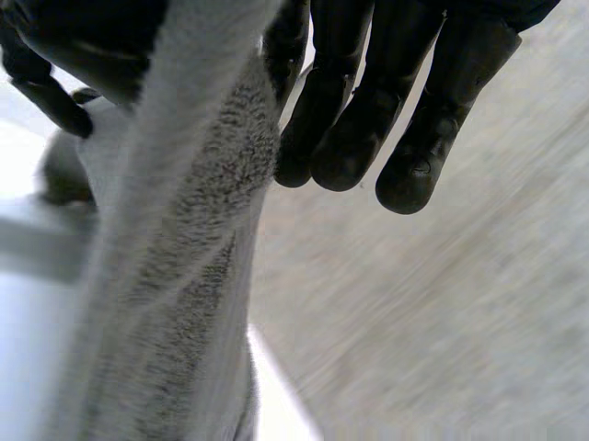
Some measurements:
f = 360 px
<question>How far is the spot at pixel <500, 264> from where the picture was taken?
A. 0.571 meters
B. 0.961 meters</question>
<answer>A. 0.571 meters</answer>
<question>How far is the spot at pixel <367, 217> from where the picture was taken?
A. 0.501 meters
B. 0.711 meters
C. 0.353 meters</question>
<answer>B. 0.711 meters</answer>
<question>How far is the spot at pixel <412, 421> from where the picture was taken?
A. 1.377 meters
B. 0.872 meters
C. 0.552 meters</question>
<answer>C. 0.552 meters</answer>
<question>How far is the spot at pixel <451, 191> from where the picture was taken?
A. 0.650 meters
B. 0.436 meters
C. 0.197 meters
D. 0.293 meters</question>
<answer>A. 0.650 meters</answer>
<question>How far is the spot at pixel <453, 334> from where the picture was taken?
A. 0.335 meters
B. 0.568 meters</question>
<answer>B. 0.568 meters</answer>
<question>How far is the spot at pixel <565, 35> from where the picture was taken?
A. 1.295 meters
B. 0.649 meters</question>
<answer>B. 0.649 meters</answer>
